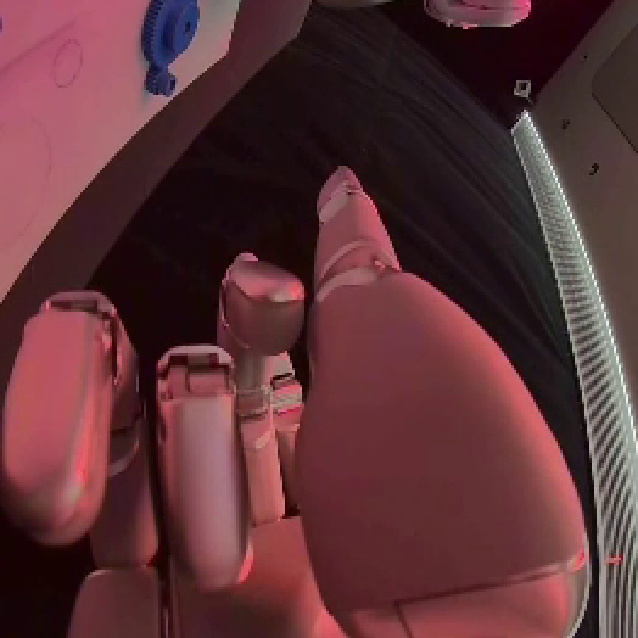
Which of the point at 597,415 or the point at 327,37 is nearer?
the point at 597,415

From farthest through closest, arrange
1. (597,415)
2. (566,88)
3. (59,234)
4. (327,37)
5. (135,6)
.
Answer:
(566,88) → (327,37) → (597,415) → (59,234) → (135,6)

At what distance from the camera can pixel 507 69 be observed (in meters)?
2.12

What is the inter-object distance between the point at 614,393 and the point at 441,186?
1093mm

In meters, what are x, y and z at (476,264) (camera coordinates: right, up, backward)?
(0.627, 0.178, -1.215)

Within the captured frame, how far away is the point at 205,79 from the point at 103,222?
7.60 inches

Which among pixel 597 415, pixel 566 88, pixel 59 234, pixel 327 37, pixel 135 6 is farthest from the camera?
pixel 566 88

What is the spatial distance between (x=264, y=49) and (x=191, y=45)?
0.32m

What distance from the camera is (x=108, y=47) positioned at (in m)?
0.16

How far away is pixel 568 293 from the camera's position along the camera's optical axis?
1.46 meters

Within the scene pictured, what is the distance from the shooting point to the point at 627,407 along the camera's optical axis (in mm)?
1002

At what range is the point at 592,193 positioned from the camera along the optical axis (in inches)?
59.10

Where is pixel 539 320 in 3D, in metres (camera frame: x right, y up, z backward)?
(1.007, -0.003, -1.297)

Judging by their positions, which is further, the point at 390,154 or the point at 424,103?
the point at 424,103

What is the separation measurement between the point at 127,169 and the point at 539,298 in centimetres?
167.1

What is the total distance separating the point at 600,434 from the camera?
1.07m

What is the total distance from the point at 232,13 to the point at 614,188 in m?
2.10

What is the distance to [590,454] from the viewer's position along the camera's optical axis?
107.0cm

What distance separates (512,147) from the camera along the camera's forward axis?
7.043ft

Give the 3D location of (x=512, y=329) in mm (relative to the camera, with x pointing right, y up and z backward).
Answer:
(767, -34, -1164)

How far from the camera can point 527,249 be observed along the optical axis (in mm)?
1518

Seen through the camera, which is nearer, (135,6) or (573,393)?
(135,6)

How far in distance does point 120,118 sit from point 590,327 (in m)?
1.84
